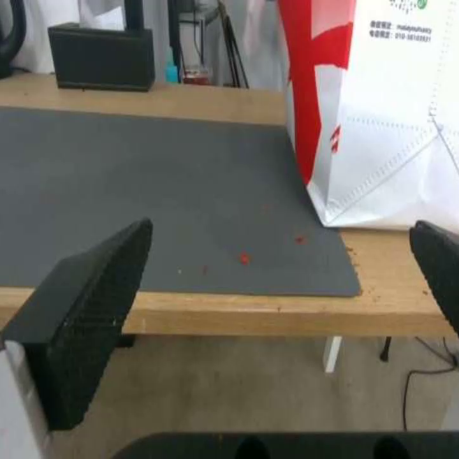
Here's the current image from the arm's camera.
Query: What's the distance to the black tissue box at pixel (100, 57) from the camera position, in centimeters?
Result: 69 cm
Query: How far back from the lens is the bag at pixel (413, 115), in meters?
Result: 0.30 m
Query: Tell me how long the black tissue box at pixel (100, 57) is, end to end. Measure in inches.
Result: 8 in
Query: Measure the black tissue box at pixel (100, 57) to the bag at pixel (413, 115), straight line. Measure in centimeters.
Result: 67 cm
